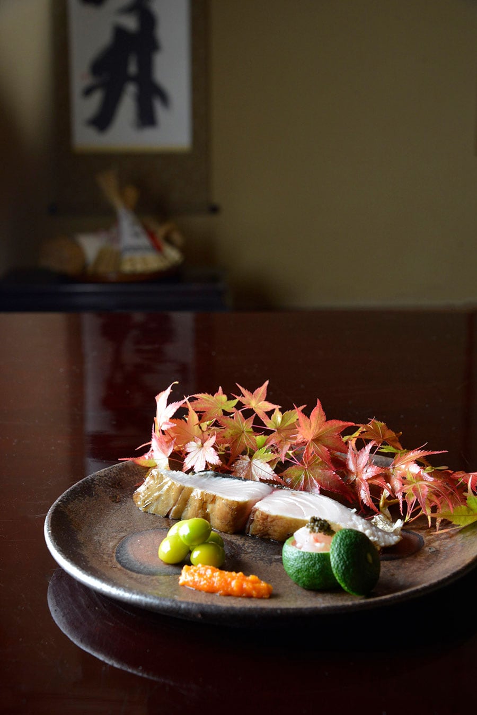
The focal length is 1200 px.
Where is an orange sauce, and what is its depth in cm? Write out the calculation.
Pixel: (223, 582)
Edges: (180, 574), (271, 591)
Size in pixels = √((271 − 180)² + (591 − 574)²) = 93 px
True size ≈ 4.8 cm
Depth = focal length × true size / size in pixels = 1200 × 4.8 / 93 = 61.9 cm
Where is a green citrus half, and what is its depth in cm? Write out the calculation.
Pixel: (355, 561)
Edges: (344, 529), (365, 595)
Size in pixels = √((365 − 344)² + (595 − 529)²) = 69 px
True size ≈ 3.5 cm
Depth = focal length × true size / size in pixels = 1200 × 3.5 / 69 = 60.9 cm
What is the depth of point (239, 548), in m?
0.692
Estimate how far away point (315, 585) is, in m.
0.628
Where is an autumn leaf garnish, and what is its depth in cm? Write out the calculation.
Pixel: (364, 474)
Edges: (351, 444), (373, 511)
Size in pixels = √((373 − 351)² + (511 − 444)²) = 71 px
True size ≈ 4.3 cm
Depth = focal length × true size / size in pixels = 1200 × 4.3 / 71 = 72.7 cm
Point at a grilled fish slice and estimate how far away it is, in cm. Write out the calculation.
Pixel: (307, 506)
Edges: (251, 511), (400, 528)
Size in pixels = √((400 − 251)² + (528 − 511)²) = 150 px
True size ≈ 8.6 cm
Depth = focal length × true size / size in pixels = 1200 × 8.6 / 150 = 68.8 cm
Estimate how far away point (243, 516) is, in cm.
70.6
